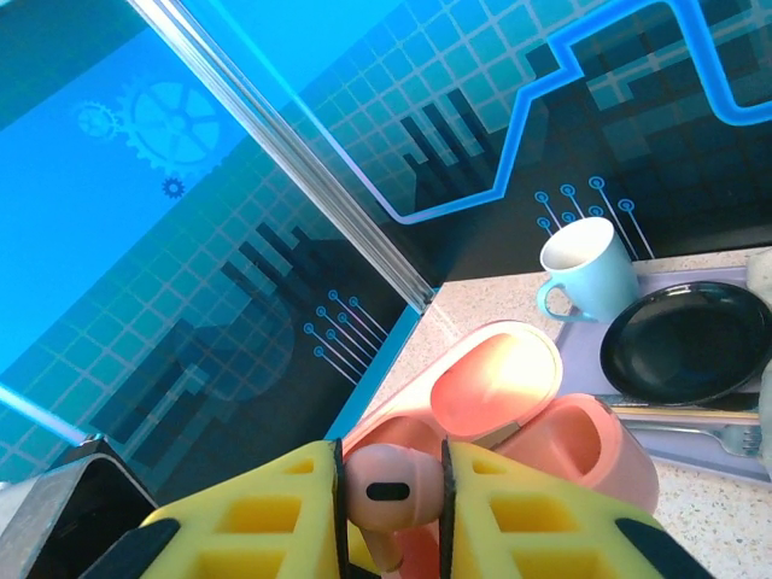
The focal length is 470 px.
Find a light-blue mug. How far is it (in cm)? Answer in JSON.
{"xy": [591, 265], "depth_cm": 48.3}
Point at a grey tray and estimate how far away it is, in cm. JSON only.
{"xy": [695, 451], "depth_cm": 38.9}
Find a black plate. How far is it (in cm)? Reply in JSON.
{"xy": [690, 343], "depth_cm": 44.8}
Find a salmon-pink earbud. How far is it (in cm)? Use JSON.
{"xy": [392, 481], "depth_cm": 7.8}
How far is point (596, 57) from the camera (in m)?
0.438
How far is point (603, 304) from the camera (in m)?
0.518
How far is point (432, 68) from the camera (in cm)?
53.9
